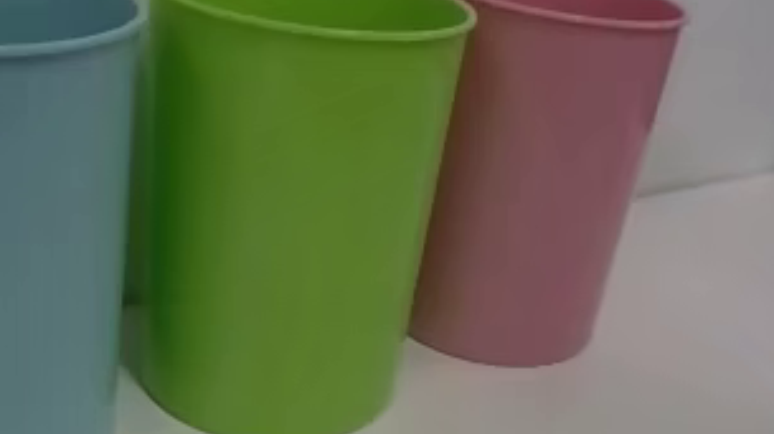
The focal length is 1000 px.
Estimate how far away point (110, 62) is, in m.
0.374
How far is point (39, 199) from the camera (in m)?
0.369
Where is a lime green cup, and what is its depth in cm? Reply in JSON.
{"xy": [290, 161], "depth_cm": 45.1}
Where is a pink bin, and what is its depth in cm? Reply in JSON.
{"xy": [557, 105], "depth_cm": 55.5}
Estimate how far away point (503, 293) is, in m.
0.603
